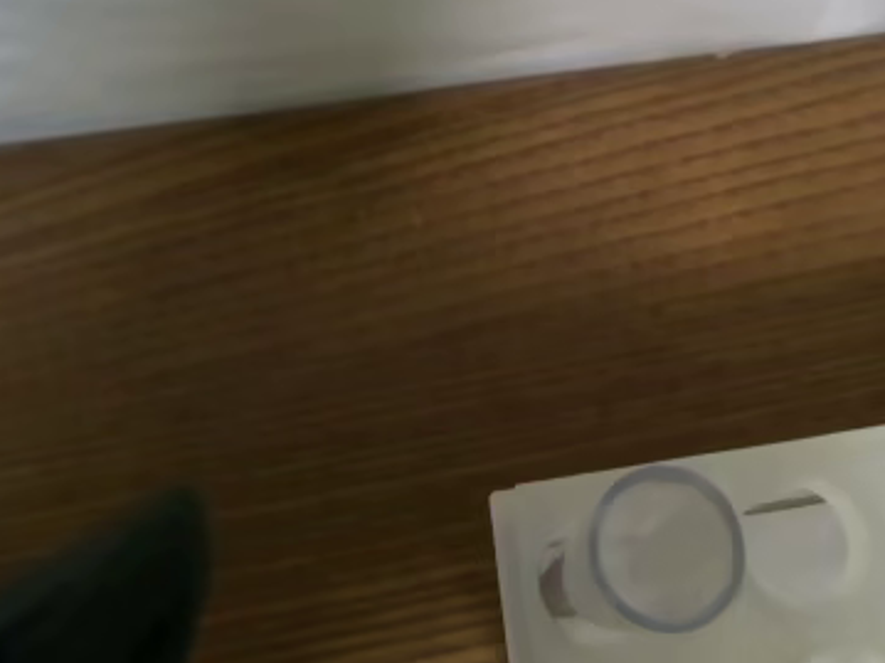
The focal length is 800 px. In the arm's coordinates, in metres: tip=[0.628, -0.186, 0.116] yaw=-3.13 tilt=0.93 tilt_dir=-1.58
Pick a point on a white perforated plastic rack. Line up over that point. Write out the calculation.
White perforated plastic rack: at (703, 570)
Where the gripper would land: (557, 556)
Gap right in the picture: about 0.022 m
Gap up in the picture: about -0.001 m
Picture right, in the arm's axes = (cos(yaw), sin(yaw)) = (cos(-3.13), sin(-3.13)) = (-1.000, -0.012)
Picture up, in the arm's axes = (-sin(yaw), cos(yaw)) = (0.012, -1.000)
Move = gap right * picture right + gap up * picture up = 0.022 * (-1.000, -0.012) + (-0.001) * (0.012, -1.000) = (-0.022, 0.001) m
New position = tip + move = (0.628, -0.186) + (-0.022, 0.001) = (0.606, -0.185) m
Distance to move = sqrt((-0.022)^2 + 0.001^2) = 0.022 m
Lined up to begin with (within 0.02 m)? 0.022 >= 0.02, so no
